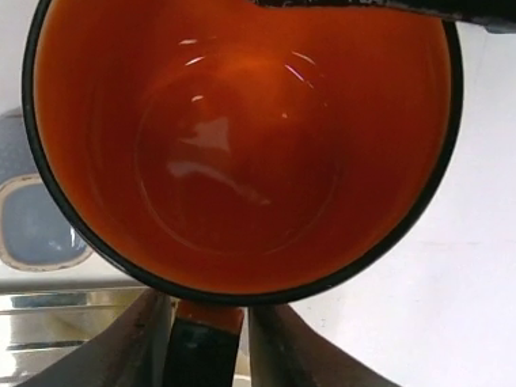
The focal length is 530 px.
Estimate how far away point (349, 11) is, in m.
0.126
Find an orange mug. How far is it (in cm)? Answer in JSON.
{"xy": [241, 150], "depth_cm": 15.3}
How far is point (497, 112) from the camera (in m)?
0.385
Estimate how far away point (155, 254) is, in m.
0.124
